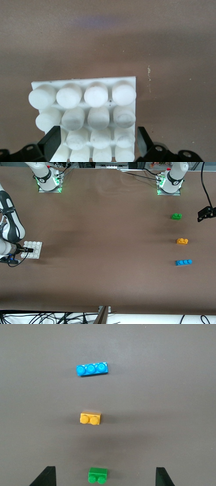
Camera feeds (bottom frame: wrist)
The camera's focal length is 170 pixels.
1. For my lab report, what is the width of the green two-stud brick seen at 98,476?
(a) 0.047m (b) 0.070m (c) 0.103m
(a) 0.047m
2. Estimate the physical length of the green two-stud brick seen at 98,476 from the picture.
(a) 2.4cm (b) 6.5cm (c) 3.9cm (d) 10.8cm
(b) 6.5cm
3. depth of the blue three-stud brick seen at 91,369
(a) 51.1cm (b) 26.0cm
(a) 51.1cm
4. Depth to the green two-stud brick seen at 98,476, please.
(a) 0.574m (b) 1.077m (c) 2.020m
(a) 0.574m
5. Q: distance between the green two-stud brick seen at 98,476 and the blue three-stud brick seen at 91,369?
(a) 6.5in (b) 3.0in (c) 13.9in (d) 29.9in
(c) 13.9in
